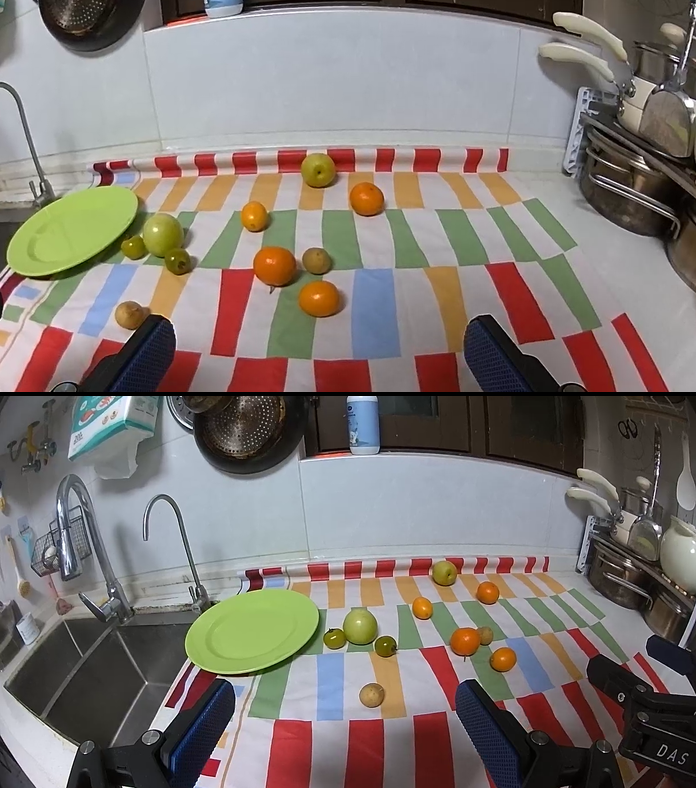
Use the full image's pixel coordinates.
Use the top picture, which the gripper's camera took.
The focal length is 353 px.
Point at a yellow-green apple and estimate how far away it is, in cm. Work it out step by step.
Position in the image: (318, 168)
Opposite edges: (300, 171), (336, 171)
Span in pixels = 336 - 300 = 36 px
Actual span ≈ 5.0 cm
Depth = focal length * actual span / span in pixels = 353 * 5.0 / 36 = 49.0 cm
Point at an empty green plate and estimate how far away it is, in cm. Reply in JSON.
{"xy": [73, 230], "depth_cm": 42.2}
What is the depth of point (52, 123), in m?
0.526
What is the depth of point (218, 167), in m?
0.549
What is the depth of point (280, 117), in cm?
52.7
